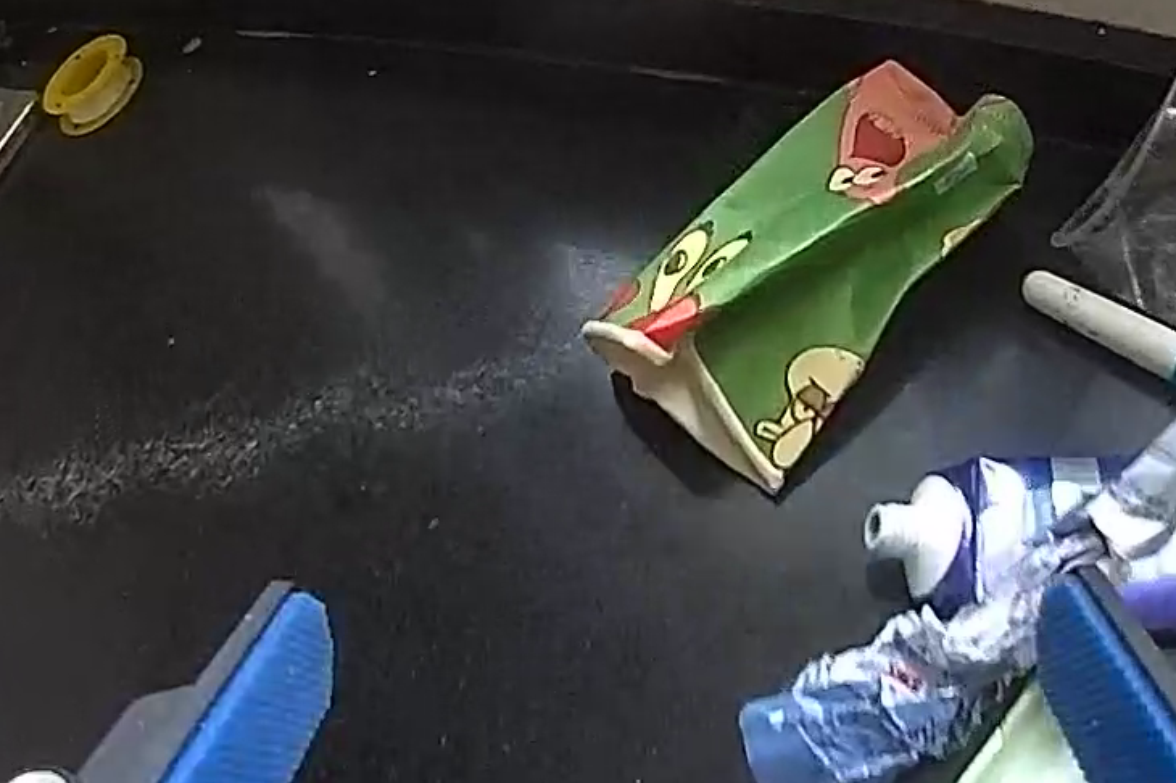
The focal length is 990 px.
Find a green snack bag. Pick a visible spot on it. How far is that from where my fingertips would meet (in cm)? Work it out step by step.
Where the fingertips would meet: pixel (699, 601), depth ≈ 12.9 cm
Green snack bag: pixel (759, 314), depth ≈ 26.4 cm
Ahead = object depth - fingertip depth = 26.4 - 12.9 = 13.5 cm
Right of the fingertips ≈ 1.7 cm
Down from the fingertips ≈ -4.0 cm
Straight-line distance = √(ahead² + right² + down²) = √(13.5² + 1.7² + (-4.0)²) = 14.2 cm
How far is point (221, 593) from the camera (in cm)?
28.8
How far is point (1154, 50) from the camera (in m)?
0.283
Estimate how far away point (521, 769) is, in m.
0.246
